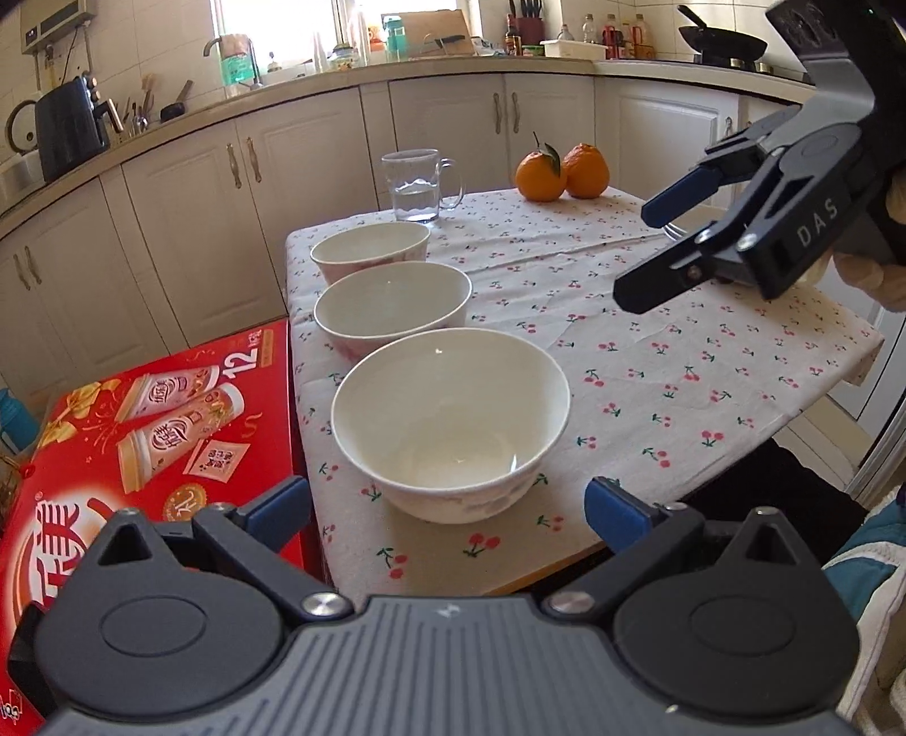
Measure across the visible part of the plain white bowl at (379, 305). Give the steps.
True span: about 10.8 cm
Edge pixels: (321, 328), (469, 279)
Span in pixels = sqrt((469 - 321)^2 + (328 - 279)^2) = 156 px
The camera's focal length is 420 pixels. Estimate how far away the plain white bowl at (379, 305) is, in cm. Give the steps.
Depth = focal length * true span / span in pixels = 420 * 10.8 / 156 = 29.1 cm
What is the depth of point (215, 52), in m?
0.95
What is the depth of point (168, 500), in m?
0.25
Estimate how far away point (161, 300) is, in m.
1.12
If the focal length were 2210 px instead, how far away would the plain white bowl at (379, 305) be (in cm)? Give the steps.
Depth = focal length * true span / span in pixels = 2210 * 10.8 / 156 = 153.0 cm
